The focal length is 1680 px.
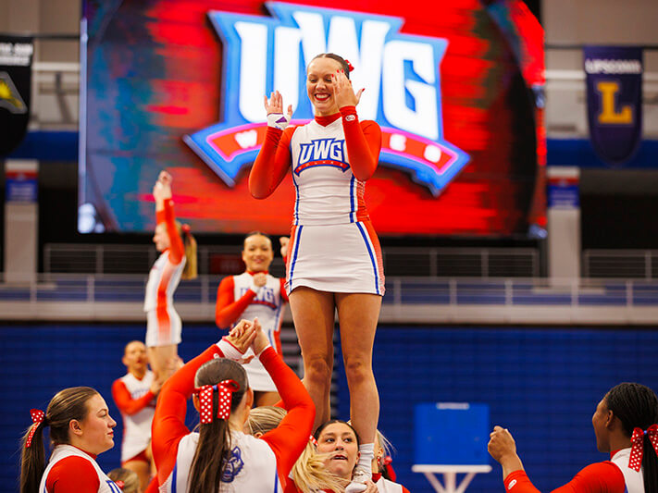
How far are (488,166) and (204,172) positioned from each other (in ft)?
12.8

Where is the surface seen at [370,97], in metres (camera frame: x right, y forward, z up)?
(0.56, 22.39, 1.99)

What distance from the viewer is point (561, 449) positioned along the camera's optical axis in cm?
2471

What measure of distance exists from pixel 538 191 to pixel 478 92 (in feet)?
5.27

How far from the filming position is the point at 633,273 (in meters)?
31.0

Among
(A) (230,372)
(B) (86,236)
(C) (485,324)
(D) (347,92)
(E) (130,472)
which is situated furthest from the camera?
(B) (86,236)

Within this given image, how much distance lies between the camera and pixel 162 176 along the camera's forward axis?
13068 millimetres

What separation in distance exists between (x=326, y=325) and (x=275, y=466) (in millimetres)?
1858

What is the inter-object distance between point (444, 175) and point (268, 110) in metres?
15.6

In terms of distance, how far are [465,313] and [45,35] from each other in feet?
25.1

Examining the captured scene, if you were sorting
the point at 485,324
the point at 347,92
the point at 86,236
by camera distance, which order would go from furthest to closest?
1. the point at 86,236
2. the point at 485,324
3. the point at 347,92

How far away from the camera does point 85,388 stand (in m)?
6.01

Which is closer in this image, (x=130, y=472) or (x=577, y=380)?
(x=130, y=472)

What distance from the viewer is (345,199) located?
6.93 meters

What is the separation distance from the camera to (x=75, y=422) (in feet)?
18.7

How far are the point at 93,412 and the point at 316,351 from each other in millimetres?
1291

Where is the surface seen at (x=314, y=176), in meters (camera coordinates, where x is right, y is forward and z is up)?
(-0.06, 6.97, 0.29)

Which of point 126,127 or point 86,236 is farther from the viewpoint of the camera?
point 86,236

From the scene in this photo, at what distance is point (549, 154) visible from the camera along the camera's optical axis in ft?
94.1

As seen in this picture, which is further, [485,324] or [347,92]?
[485,324]

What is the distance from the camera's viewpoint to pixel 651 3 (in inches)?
1307

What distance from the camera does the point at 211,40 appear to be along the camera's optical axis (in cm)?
2261

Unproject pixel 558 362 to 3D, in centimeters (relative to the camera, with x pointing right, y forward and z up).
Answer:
(349, 2546, -176)
